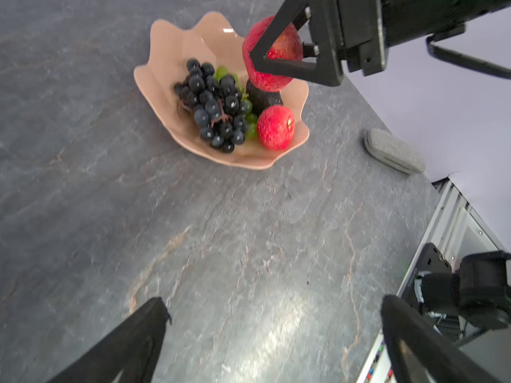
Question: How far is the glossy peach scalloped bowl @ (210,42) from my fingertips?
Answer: Close to 388 millimetres.

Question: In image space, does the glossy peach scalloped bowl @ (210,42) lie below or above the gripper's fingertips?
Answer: The glossy peach scalloped bowl @ (210,42) appears above the gripper's fingertips in the image.

